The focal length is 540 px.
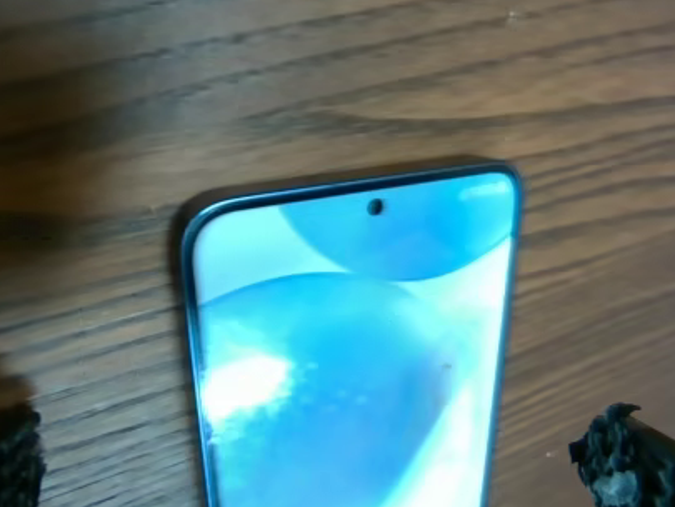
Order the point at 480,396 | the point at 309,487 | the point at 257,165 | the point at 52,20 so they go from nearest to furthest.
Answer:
1. the point at 52,20
2. the point at 257,165
3. the point at 309,487
4. the point at 480,396

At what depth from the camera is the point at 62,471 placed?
0.098 metres

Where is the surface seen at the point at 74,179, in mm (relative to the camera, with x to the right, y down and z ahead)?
(-43, -12, 84)

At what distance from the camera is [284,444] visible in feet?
0.392

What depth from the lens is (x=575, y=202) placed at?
14.5cm

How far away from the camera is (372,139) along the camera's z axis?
4.31 inches

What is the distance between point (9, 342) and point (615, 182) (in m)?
0.149

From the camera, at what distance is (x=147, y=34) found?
83 millimetres

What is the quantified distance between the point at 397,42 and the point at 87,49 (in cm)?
5.7

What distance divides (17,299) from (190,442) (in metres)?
0.046

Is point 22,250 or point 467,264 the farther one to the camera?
point 467,264

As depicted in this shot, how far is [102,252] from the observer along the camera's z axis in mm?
90

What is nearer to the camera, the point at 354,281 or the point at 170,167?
the point at 170,167

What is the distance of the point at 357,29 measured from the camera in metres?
0.101

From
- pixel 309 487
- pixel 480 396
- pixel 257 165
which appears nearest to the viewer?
pixel 257 165

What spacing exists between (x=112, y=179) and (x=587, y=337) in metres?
0.143

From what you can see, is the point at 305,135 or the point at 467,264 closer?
the point at 305,135

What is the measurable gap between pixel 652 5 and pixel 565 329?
8.6 centimetres

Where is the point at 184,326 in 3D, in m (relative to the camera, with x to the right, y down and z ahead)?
(-0.029, 0.014, 0.102)

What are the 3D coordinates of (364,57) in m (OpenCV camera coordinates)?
(0.005, -0.037, 0.103)

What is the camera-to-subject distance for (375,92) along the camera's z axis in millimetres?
107

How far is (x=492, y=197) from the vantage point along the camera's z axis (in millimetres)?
127

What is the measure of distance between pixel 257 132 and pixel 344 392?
0.201 feet
